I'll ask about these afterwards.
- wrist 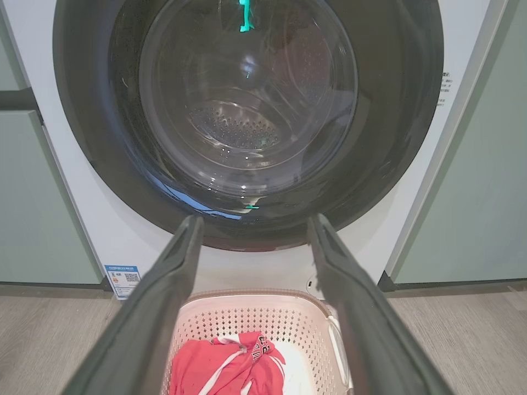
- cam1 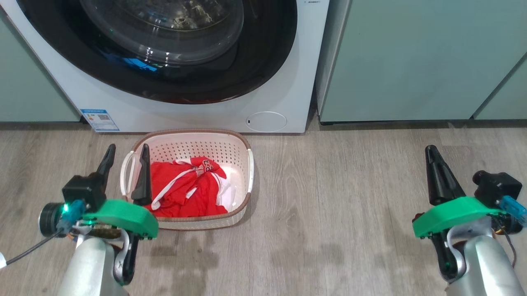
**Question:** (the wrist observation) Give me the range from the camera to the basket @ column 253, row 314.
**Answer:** about 54.9 centimeters

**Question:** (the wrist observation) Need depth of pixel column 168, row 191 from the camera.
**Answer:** about 43.1 centimeters

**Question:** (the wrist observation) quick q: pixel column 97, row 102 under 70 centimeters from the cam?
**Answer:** yes

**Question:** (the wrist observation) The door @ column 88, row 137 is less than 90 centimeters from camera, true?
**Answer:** yes

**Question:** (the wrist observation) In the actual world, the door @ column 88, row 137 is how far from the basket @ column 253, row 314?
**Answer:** about 42.8 centimeters

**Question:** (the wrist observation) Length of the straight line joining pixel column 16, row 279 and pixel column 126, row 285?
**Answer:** about 24.6 centimeters

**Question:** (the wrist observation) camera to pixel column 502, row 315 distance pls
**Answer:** about 67.4 centimeters

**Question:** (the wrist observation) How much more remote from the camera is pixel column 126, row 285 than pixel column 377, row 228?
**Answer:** about 8.1 centimeters

